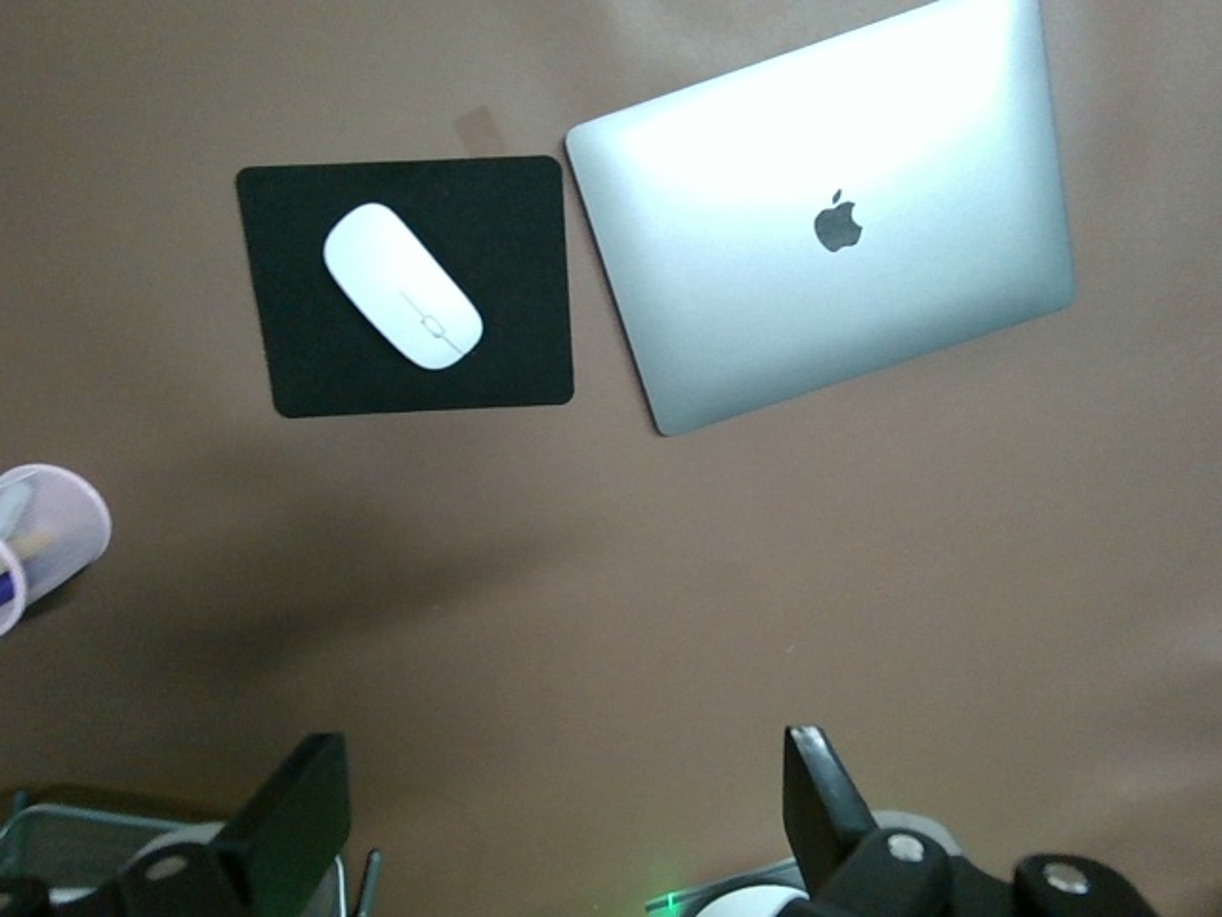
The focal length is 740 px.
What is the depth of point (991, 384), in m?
0.529
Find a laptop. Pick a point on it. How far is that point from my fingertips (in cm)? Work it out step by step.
Where the fingertips would meet: pixel (570, 746), depth: about 16.4 cm
Laptop: pixel (833, 211), depth: about 47.9 cm
Ahead = object depth - fingertip depth = 47.9 - 16.4 = 31.5 cm
Right of the fingertips: about 15.1 cm
Down from the fingertips: about -22.8 cm
Distance = sqrt(ahead^2 + right^2 + down^2) = sqrt(31.5^2 + 15.1^2 + (-22.8)^2) = 41.7 cm
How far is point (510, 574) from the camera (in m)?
0.554
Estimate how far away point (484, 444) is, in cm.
52.2
